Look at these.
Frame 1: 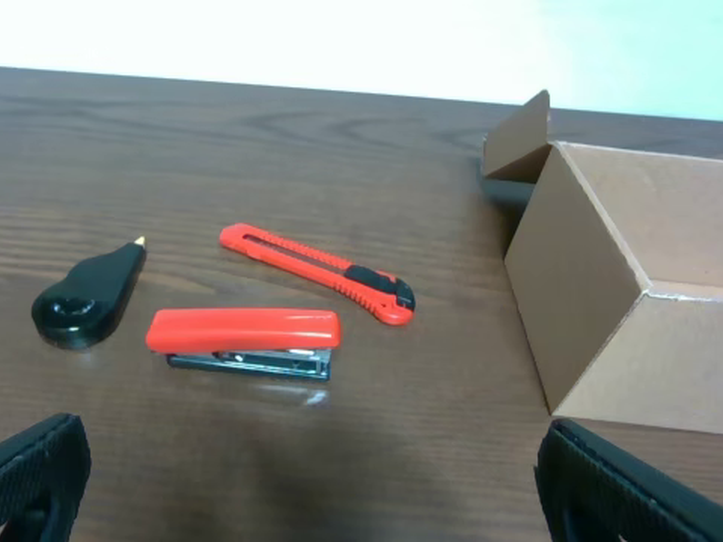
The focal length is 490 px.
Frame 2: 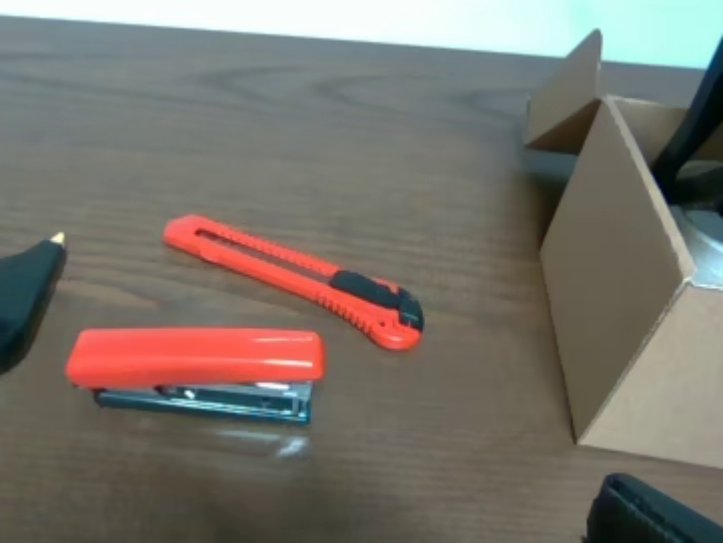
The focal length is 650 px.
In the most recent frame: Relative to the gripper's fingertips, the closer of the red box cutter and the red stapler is the red stapler.
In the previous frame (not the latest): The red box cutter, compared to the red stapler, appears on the right side in the image.
